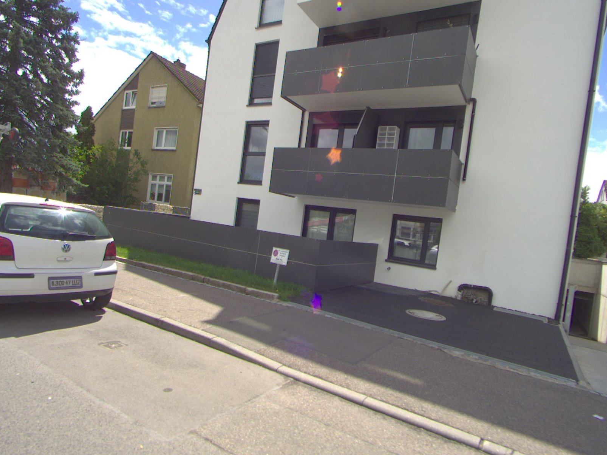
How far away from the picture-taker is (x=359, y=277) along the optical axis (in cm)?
1013

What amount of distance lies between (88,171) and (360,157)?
16.9m

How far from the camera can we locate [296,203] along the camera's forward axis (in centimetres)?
1282

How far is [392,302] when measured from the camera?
8357 mm

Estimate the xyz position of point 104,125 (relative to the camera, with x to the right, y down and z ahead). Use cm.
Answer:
(-1420, -702, 2725)

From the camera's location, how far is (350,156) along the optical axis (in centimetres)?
1013

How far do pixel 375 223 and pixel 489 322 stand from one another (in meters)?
4.60

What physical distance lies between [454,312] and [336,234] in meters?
5.00

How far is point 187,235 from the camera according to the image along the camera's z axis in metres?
10.2

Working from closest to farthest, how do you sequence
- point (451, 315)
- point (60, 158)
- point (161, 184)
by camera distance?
point (451, 315) < point (60, 158) < point (161, 184)

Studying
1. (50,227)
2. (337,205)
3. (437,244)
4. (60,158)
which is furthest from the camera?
(60,158)

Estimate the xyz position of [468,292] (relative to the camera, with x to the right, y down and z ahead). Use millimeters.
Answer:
(4386, 1676, 9833)

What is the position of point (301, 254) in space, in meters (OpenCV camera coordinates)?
(-0.05, 0.59, 8.32)

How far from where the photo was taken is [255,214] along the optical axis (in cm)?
1393

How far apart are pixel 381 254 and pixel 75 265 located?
8232 mm

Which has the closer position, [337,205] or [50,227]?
[50,227]

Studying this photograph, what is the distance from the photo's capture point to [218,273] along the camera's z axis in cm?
831

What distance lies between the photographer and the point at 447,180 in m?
8.76

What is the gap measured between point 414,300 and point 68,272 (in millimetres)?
7176

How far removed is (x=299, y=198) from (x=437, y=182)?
16.4 feet

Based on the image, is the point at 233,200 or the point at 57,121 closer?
the point at 233,200

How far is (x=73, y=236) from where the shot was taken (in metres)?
4.74

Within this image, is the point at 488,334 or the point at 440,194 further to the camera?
the point at 440,194
